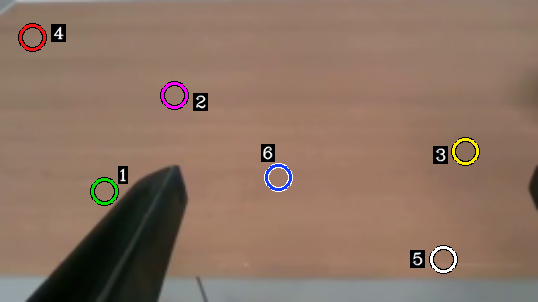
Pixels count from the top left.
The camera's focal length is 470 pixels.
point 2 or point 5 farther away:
point 2
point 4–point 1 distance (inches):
17
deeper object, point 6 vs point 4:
point 4
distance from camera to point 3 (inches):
18
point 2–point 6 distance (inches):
8
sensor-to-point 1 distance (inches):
18
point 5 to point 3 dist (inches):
6
